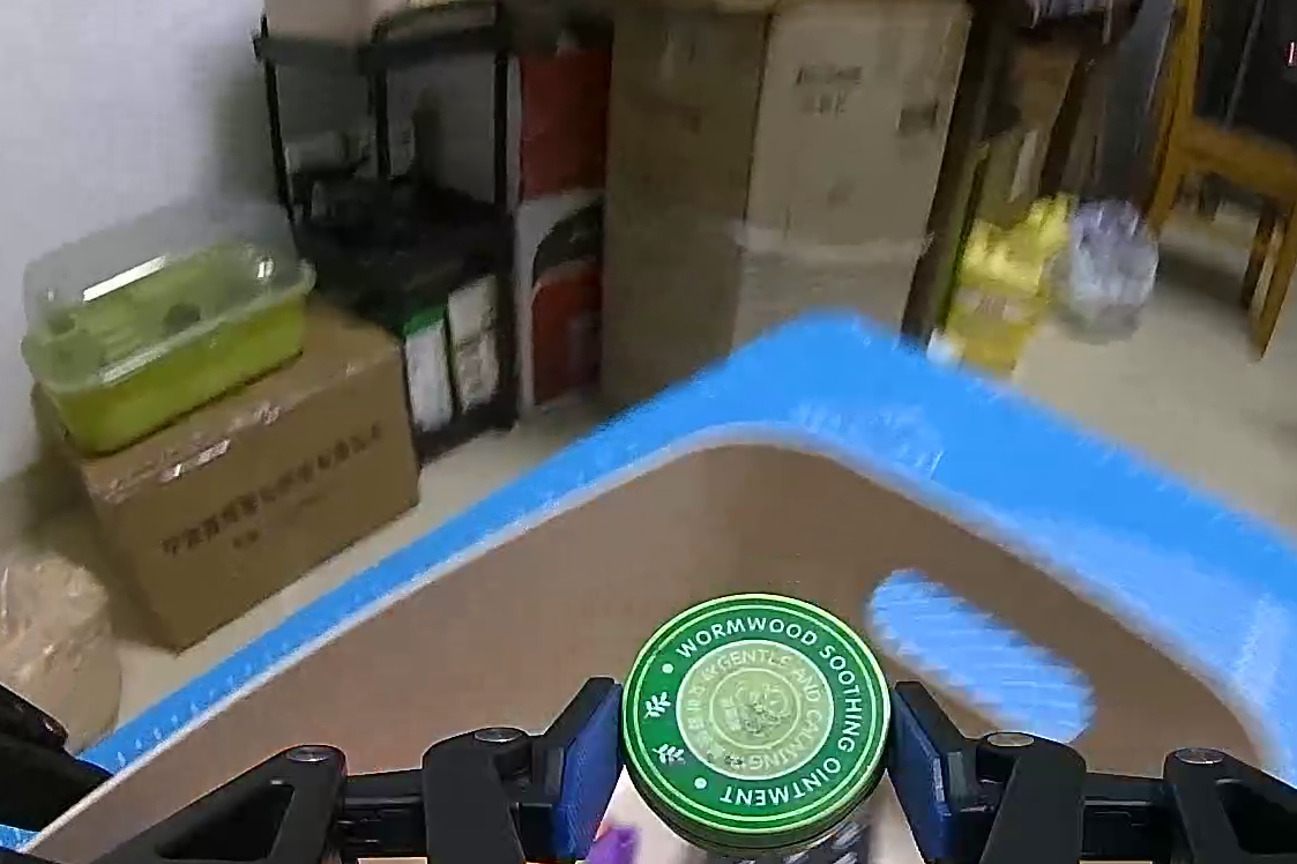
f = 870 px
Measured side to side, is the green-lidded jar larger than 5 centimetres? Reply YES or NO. NO
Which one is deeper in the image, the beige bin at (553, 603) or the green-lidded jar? the beige bin
